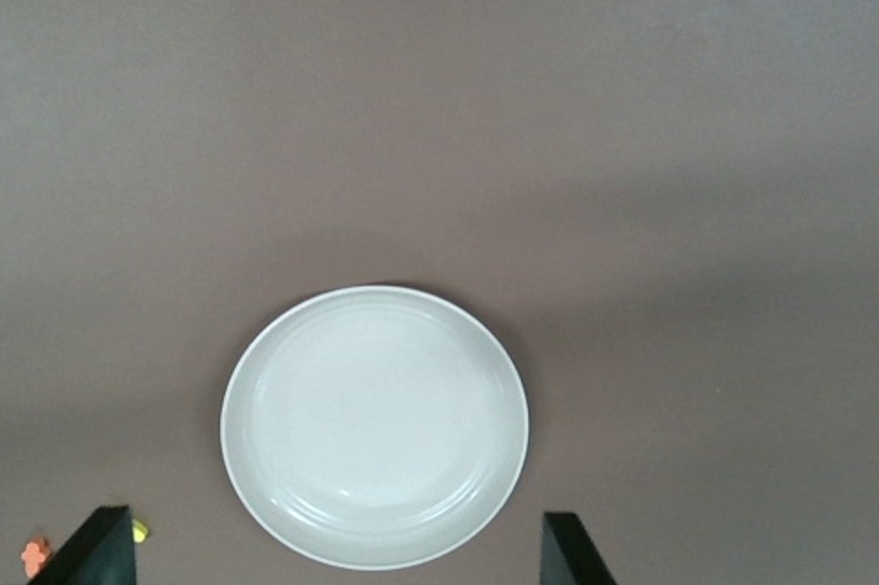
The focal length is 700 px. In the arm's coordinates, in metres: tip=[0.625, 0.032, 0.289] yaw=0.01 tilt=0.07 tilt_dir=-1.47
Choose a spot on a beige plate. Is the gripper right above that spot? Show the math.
Beige plate: at (375, 428)
Going straight down, the gripper lands at: (364, 291)
Offset right in the image ~ 0.005 m
Offset up in the image ~ -0.099 m
Image right, in the arm's axes = (cos(yaw), sin(yaw)) = (cos(0.01), sin(0.01)) = (1.000, 0.010)
Image up, in the arm's axes = (-sin(yaw), cos(yaw)) = (-0.010, 1.000)
Move = offset right * image right + offset up * image up = 0.005 * (1.000, 0.010) + (-0.099) * (-0.010, 1.000) = (0.006, -0.099) m
New position = tip + move = (0.625, 0.032) + (0.006, -0.099) = (0.631, -0.067) m
Length of the move = sqrt(0.006**2 + (-0.099)**2) = 0.099 m
Lined up (within 0.02 m)? 0.099 >= 0.02, so no
